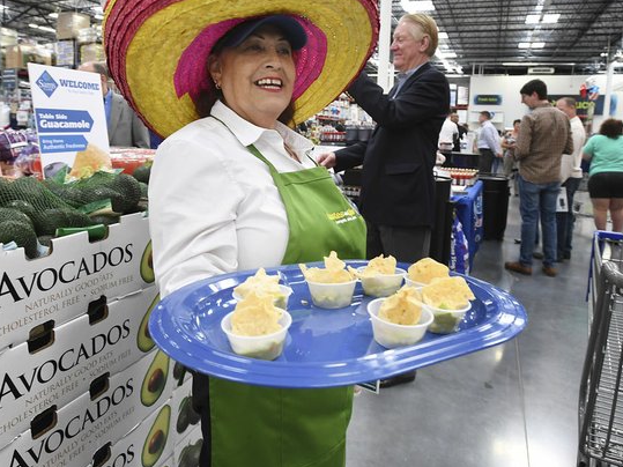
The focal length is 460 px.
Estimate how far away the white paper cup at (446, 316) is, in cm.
98.3
